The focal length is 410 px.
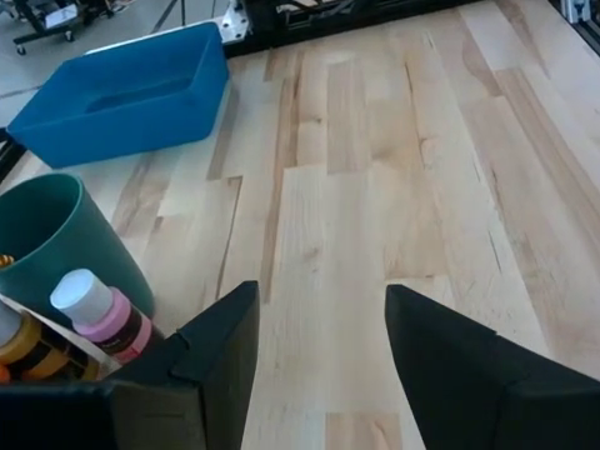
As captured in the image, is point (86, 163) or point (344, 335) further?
point (86, 163)

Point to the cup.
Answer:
(40, 244)

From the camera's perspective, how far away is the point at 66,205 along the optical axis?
284 millimetres

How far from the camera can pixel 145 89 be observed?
614 millimetres

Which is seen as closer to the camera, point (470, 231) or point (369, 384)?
point (369, 384)

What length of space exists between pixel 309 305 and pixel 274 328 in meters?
0.030

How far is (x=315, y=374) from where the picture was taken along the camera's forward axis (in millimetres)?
262

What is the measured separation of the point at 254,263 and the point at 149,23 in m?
3.651

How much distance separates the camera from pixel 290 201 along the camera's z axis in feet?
1.230

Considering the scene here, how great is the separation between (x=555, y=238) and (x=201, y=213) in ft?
0.969

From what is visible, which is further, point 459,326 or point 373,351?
point 373,351

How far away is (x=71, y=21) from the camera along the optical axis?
142.21 inches

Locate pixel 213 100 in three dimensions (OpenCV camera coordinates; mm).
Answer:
(-106, -152, 491)

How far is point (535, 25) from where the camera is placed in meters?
0.471

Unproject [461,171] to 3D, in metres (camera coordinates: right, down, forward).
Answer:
(0.138, -0.045, 0.350)

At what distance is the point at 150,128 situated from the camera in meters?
0.465

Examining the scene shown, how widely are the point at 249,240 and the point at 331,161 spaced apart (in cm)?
11.5

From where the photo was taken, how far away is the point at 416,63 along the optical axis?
0.478 m
